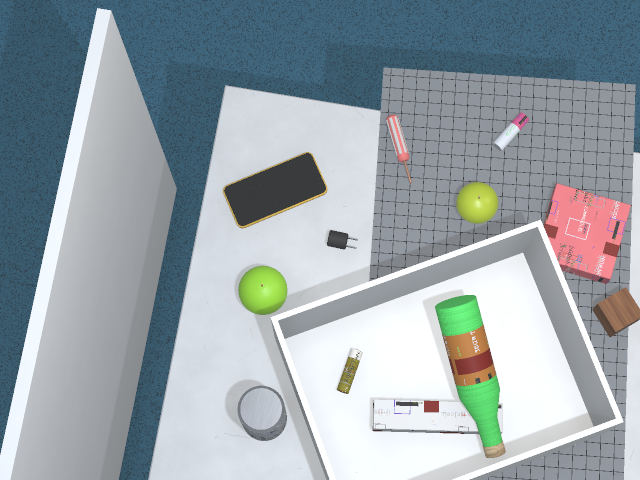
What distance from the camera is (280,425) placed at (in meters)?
2.198

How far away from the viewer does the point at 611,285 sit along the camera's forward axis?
2.334m

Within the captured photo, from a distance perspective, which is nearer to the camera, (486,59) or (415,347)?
(415,347)

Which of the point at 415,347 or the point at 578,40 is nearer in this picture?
the point at 415,347

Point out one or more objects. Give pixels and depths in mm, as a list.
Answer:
- screwdriver (398, 140): 2367 mm
- cube (617, 312): 2275 mm

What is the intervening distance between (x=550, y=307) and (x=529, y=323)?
48 millimetres

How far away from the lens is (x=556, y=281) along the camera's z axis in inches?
86.05

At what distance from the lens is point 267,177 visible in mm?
2367

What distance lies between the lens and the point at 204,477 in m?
2.276

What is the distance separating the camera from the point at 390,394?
229.6 cm

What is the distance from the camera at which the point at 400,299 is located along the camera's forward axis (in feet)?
7.638

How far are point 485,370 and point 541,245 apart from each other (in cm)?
19.2

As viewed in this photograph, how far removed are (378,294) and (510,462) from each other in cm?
31.1

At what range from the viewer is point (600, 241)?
7.583 feet

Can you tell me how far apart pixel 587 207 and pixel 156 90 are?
117.4cm

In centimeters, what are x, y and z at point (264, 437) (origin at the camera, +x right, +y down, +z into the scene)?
(-7.9, 28.1, 223.2)

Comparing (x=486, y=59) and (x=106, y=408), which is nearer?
(x=106, y=408)

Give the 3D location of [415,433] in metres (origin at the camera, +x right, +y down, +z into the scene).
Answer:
(0.139, 0.282, 2.284)
